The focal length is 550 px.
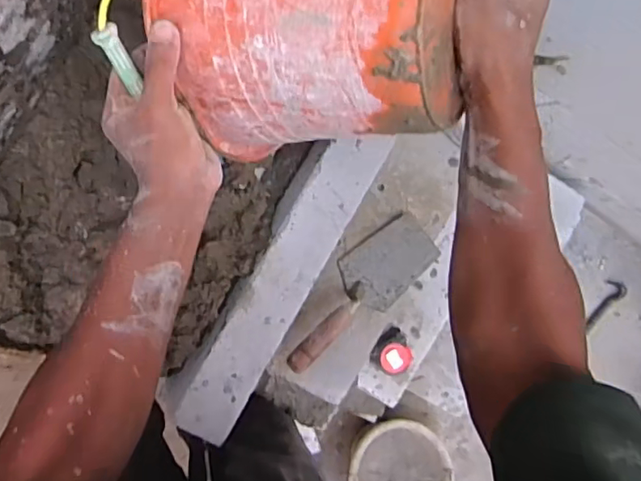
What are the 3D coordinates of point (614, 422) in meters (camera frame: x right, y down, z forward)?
(0.176, 0.109, 0.380)

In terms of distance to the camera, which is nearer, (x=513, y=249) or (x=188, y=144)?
(x=188, y=144)

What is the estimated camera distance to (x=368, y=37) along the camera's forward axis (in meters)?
0.36

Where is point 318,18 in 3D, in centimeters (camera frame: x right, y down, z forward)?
(-0.2, -15.0, 35.9)

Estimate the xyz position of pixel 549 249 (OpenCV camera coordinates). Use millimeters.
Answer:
(171, 4, 452)

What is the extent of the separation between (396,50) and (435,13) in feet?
0.16

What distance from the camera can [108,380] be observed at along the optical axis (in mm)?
381

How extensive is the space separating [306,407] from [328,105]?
719mm

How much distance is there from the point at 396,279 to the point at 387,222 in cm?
9.4

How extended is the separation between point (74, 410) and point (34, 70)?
0.29m

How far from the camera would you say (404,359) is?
1.20 meters

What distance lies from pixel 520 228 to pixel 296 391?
657mm

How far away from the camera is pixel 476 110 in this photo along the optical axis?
44.2 centimetres

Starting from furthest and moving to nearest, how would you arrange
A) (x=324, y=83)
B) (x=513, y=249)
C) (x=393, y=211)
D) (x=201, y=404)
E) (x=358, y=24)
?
(x=393, y=211) → (x=201, y=404) → (x=513, y=249) → (x=324, y=83) → (x=358, y=24)

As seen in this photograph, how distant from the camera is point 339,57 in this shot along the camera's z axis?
0.37 metres

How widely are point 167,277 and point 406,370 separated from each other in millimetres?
896

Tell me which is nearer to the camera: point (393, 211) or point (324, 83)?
point (324, 83)

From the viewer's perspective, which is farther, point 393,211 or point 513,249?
point 393,211

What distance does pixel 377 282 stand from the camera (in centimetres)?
91.0

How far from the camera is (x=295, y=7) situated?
36.0 cm

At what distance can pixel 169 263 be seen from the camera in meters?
0.41

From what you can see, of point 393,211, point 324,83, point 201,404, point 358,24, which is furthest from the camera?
point 393,211

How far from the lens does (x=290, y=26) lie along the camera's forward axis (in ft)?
1.20
